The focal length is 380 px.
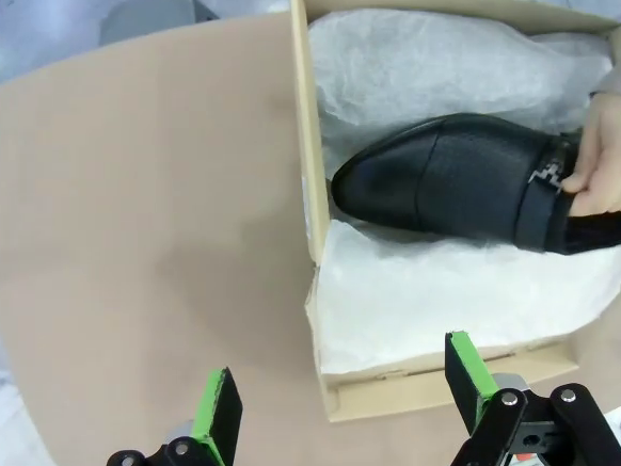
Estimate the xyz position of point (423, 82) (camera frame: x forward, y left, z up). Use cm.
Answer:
(29.5, -9.3, 12.6)

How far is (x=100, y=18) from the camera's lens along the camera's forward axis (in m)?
1.102

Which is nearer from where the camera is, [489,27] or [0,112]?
[489,27]

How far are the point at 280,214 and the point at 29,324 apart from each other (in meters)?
0.376

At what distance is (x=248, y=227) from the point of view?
394 millimetres

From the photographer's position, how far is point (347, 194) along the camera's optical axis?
1.068ft

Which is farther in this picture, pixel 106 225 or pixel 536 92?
pixel 106 225

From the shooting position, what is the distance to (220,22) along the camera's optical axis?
13.96 inches

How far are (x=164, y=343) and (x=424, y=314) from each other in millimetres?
292

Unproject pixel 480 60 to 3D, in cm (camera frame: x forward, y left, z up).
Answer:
(28.5, -14.4, 14.9)

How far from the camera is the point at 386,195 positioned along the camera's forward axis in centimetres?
30.4

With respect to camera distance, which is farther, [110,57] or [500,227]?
[110,57]

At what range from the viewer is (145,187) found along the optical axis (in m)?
0.384

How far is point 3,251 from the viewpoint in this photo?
0.394 meters

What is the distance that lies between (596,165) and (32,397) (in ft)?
2.343

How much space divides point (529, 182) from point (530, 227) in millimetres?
32

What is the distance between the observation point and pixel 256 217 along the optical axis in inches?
15.43
